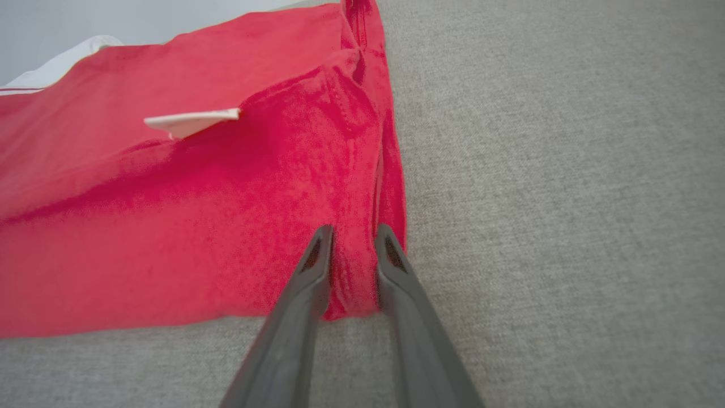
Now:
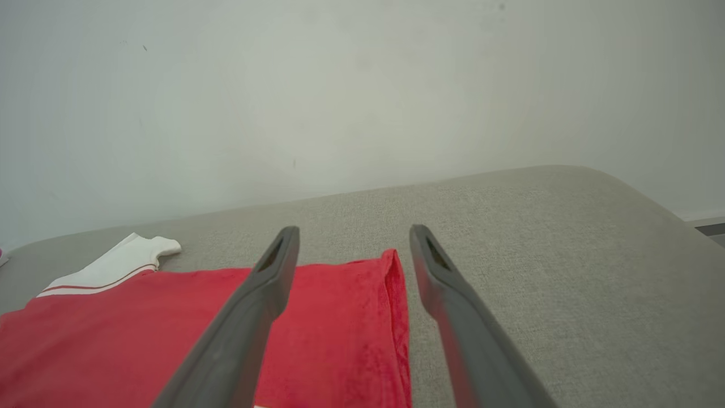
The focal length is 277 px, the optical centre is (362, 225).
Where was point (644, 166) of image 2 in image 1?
out of view
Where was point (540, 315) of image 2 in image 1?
[596, 99]
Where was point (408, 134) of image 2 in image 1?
out of view
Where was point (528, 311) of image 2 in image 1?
[576, 95]
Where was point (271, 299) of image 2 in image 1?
on the gripper
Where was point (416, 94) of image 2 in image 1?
out of view
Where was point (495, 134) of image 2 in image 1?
out of view
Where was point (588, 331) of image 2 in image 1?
[671, 116]
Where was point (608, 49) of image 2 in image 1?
out of view
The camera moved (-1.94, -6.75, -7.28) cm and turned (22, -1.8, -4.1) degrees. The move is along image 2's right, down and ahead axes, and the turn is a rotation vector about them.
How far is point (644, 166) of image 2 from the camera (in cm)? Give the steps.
Match in image 1: out of view, so can't triangulate
Estimated depth ≈ 51.6 cm
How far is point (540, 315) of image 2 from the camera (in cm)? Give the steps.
Match in image 1: (596, 99)
Lens distortion: too large to triangulate
Estimated depth ≈ 20.3 cm
